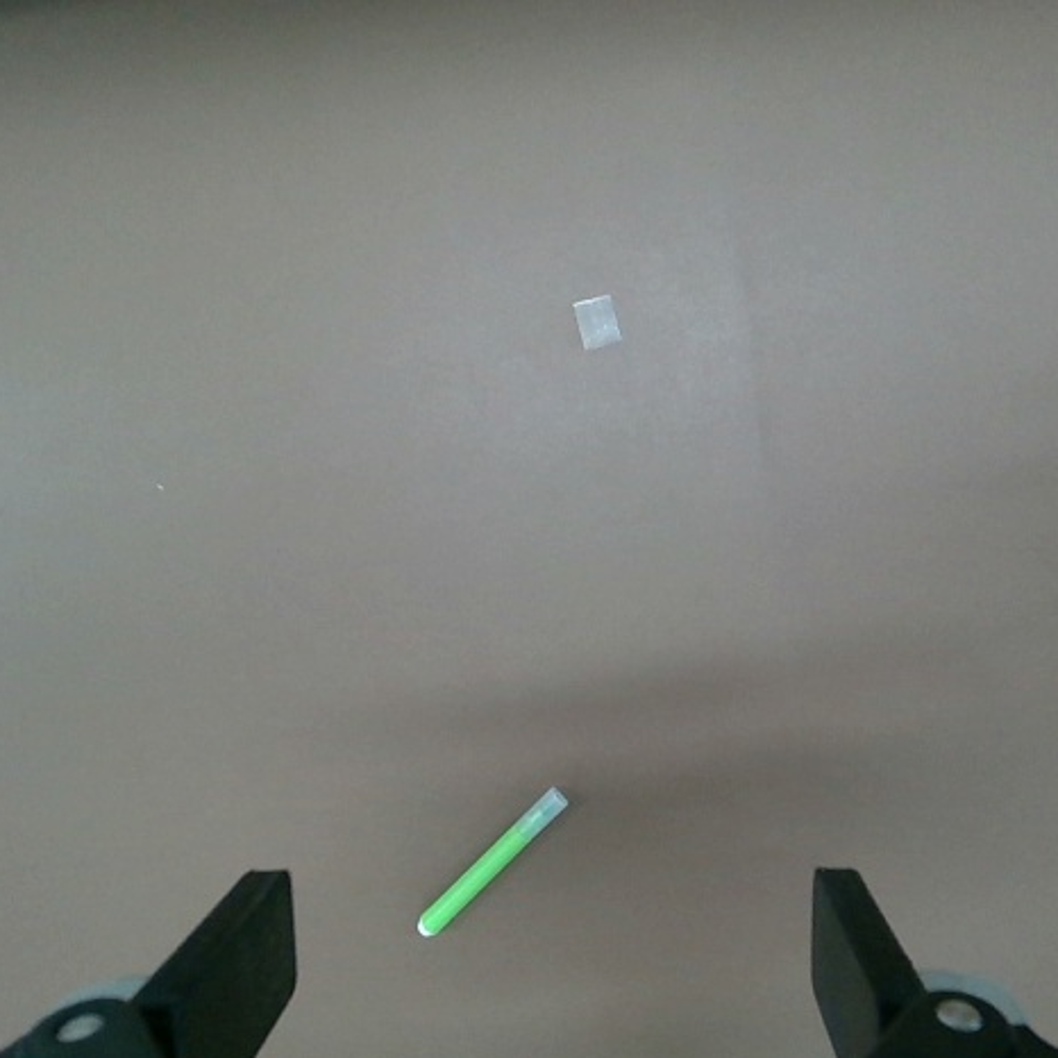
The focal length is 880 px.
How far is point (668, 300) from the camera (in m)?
0.542
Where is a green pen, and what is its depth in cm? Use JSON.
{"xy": [505, 850], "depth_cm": 57.0}
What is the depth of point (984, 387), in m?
0.538
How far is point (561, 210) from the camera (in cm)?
54.0
